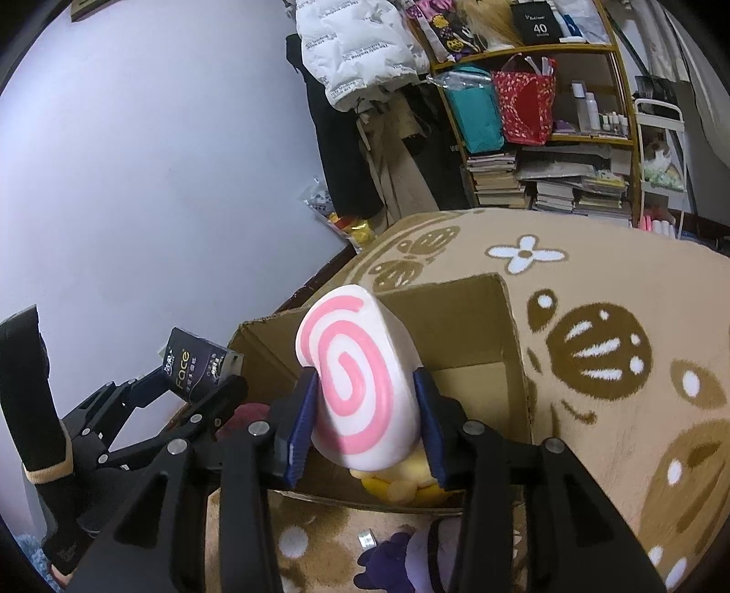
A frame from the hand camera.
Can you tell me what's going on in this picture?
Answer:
A black gripper holds a white object with a pink spiral in front of a cardboard box on a beige patterned fabric, with hanging clothes and a cluttered shelf behind.
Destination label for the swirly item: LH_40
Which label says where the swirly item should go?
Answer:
LH_40
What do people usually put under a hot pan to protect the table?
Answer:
a trivet
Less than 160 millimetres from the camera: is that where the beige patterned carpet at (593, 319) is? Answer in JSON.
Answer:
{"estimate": false}
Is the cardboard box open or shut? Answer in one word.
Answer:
open
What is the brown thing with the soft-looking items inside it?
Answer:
a cardboard box
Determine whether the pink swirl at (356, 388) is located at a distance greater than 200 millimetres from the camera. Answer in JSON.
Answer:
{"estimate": false}
